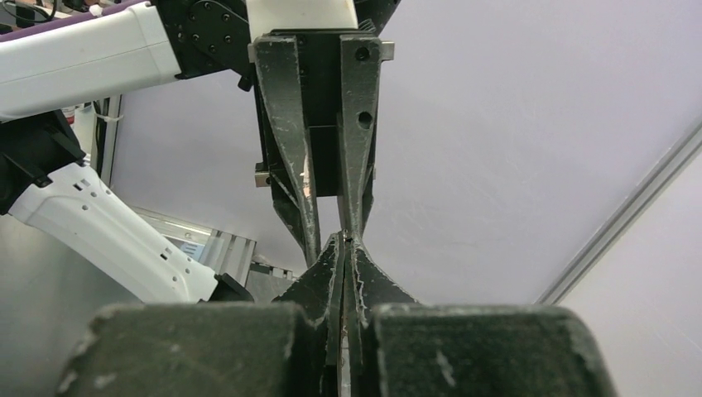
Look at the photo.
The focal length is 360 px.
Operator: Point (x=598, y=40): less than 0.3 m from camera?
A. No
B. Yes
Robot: A. No
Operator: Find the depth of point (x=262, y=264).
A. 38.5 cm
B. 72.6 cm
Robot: B. 72.6 cm
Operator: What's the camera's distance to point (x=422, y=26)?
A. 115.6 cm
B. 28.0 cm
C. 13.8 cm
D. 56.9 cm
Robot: D. 56.9 cm
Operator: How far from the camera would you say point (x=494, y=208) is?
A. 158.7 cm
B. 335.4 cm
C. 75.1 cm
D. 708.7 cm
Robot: C. 75.1 cm
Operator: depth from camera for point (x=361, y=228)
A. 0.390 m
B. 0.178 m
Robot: B. 0.178 m
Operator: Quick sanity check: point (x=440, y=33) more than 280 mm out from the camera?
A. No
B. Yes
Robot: B. Yes
